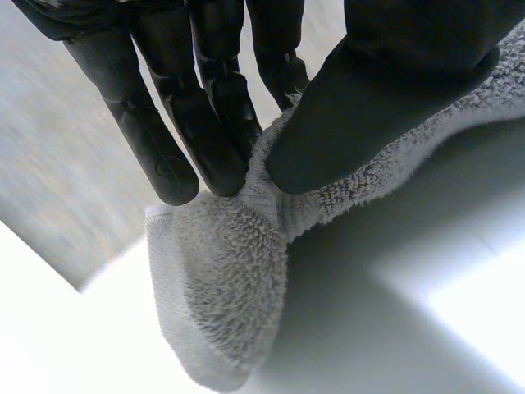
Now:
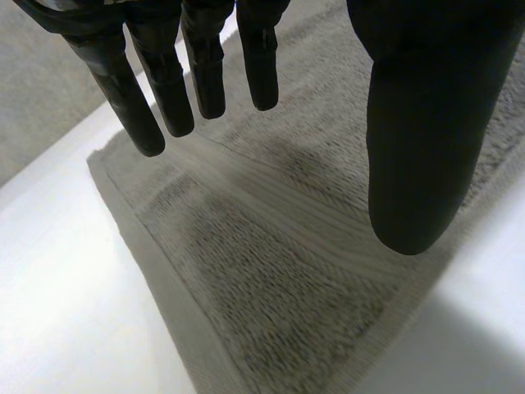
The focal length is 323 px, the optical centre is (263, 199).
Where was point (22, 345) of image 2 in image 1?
out of view
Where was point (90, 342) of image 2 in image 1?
out of view
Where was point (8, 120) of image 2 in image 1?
[114, 212]
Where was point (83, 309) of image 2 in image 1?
out of view
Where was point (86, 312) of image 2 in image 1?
out of view
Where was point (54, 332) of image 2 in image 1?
out of view
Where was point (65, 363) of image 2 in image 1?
out of view
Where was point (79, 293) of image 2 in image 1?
out of view
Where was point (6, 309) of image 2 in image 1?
out of view
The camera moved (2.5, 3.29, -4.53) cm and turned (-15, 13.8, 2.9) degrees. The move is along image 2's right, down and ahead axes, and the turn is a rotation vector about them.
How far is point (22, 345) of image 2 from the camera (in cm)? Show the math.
Match in image 1: out of view, so can't triangulate
Estimated depth ≈ 27.5 cm
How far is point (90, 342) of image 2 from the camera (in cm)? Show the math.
Match in image 1: out of view, so can't triangulate
Estimated depth ≈ 24.4 cm
